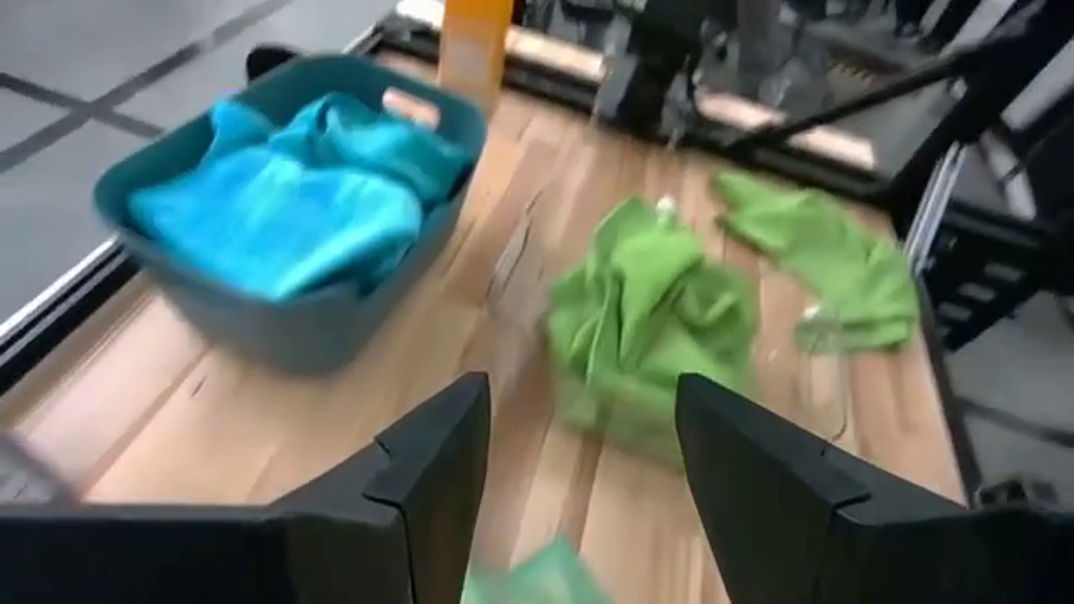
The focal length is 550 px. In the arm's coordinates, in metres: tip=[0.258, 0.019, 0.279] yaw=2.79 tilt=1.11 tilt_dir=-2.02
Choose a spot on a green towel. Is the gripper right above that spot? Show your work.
Green towel: pixel (650, 312)
Going straight down, the gripper lands: below the image
Gap right in the image ≈ 0.102 m
Gap up in the image ≈ 0.204 m
Image right, in the arm's axes = (cos(yaw), sin(yaw)) = (cos(2.79), sin(2.79)) = (-0.939, 0.344)
Image up, in the arm's axes = (-sin(yaw), cos(yaw)) = (-0.344, -0.939)
Move = gap right × image right + gap up × image up = 0.102 × (-0.939, 0.344) + 0.204 × (-0.344, -0.939) = (-0.166, -0.156) m
Goal = tip + move = (0.258, 0.019) + (-0.166, -0.156) = (0.092, -0.137) m
Distance to move = √((-0.166)² + (-0.156)²) = 0.228 m
Lined up (within 0.02 m)? 0.228 ≥ 0.02, so no
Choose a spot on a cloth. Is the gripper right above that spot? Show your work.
Cloth: pixel (307, 195)
Going straight down, the gripper lands: below the image
Gap right in the image ≈ -0.153 m
Gap up in the image ≈ 0.270 m
Image right, in the arm's axes = (cos(yaw), sin(yaw)) = (cos(2.79), sin(2.79)) = (-0.939, 0.344)
Image up, in the arm's axes = (-sin(yaw), cos(yaw)) = (-0.344, -0.939)
Move = gap right × image right + gap up × image up = -0.153 × (-0.939, 0.344) + 0.270 × (-0.344, -0.939) = (0.051, -0.306) m
Goal = tip + move = (0.258, 0.019) + (0.051, -0.306) = (0.309, -0.287) m
Distance to move = √(0.051² + (-0.306)²) = 0.310 m
Lined up (within 0.02 m)? 0.310 ≥ 0.02, so no
